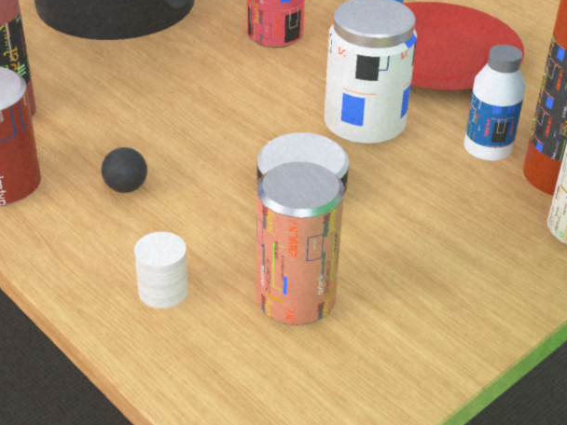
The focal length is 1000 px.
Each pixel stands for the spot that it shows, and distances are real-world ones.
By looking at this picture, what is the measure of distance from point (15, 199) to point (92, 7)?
303 mm

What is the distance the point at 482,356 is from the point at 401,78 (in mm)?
298

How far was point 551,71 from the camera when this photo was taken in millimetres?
887

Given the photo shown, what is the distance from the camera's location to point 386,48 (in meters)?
0.934

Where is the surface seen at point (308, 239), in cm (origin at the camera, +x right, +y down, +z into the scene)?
(1.8, 2.0, 74.7)

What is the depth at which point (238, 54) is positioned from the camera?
3.709 feet

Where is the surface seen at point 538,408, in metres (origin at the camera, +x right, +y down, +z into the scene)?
(0.404, 0.311, 1.598)

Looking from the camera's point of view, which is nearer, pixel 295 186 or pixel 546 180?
pixel 295 186

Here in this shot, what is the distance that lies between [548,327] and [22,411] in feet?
3.283

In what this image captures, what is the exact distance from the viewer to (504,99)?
942 mm

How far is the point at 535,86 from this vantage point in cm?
109.3

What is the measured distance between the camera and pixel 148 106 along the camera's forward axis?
1.047m

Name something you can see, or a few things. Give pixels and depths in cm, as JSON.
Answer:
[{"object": "cylinder", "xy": [161, 269], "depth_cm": 79.4}, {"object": "jar", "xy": [369, 69], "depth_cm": 94.1}]

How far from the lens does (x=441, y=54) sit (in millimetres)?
1132

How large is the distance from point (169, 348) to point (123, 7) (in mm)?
485

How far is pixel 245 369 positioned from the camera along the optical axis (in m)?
0.774

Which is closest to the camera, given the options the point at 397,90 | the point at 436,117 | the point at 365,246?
the point at 365,246

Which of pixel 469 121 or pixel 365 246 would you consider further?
pixel 469 121
